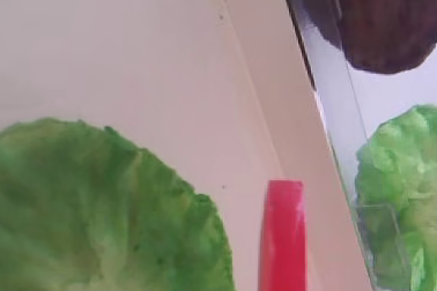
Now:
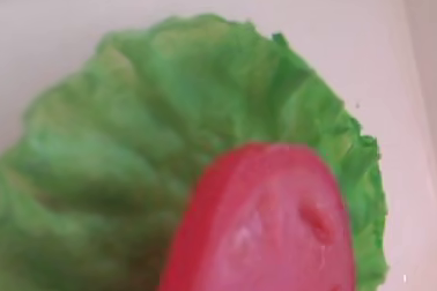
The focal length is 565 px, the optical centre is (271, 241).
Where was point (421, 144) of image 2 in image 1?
hidden
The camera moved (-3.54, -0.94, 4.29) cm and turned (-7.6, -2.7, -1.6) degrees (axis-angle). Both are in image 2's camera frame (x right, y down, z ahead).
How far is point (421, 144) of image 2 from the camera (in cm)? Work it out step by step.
Same point in image 1: hidden, so can't triangulate
Depth by eye ≈ 21.1 cm
